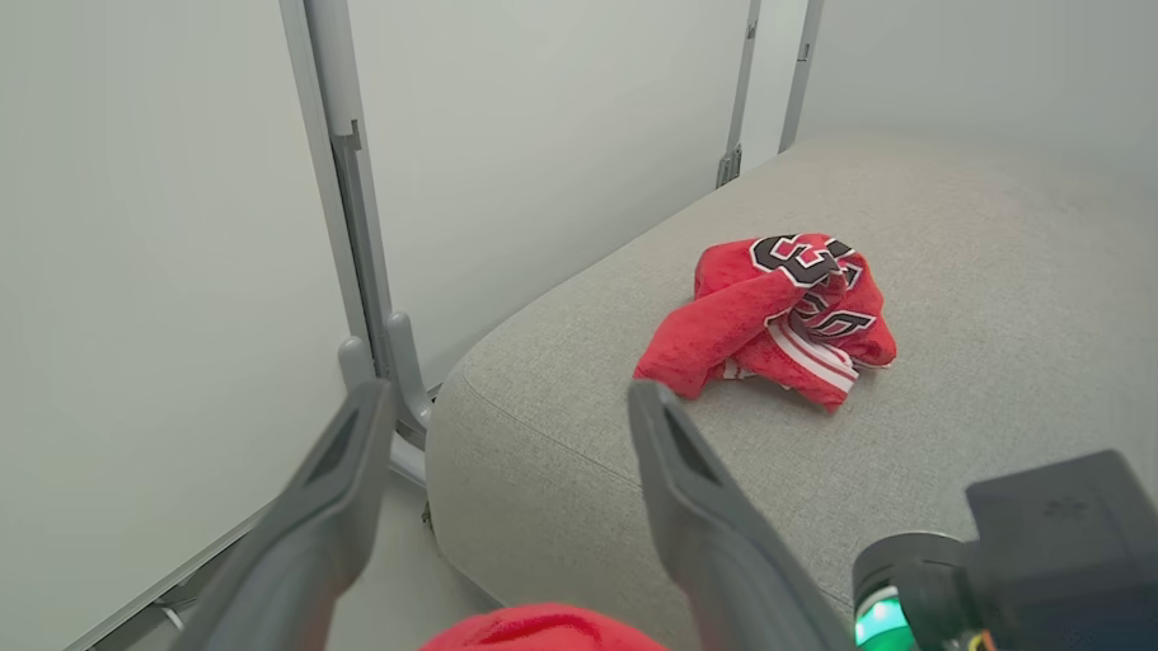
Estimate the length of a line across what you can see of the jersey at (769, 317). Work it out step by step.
Actual size ≈ 15.9 cm
Endpoints: (676, 309), (886, 327)
Apparent size = √((886 − 676)² + (327 − 309)²) = 211 px
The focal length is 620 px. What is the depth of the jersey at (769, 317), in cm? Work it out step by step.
Depth = focal length × actual size / apparent size = 620 × 15.9 / 211 = 46.7 cm
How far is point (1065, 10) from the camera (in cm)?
99.6
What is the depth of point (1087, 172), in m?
0.92
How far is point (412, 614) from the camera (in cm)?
73.8
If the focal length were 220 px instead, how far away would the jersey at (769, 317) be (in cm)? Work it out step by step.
Depth = focal length × actual size / apparent size = 220 × 15.9 / 211 = 16.6 cm
